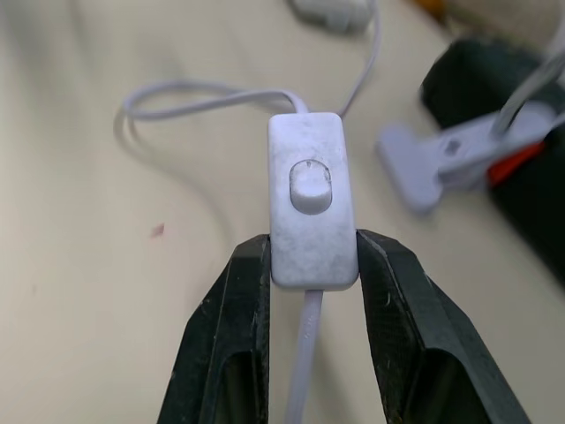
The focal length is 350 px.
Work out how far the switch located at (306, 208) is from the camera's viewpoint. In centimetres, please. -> ~9 centimetres.
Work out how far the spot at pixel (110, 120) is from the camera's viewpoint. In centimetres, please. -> ~19 centimetres.
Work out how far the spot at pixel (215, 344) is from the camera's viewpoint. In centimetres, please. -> ~6 centimetres.
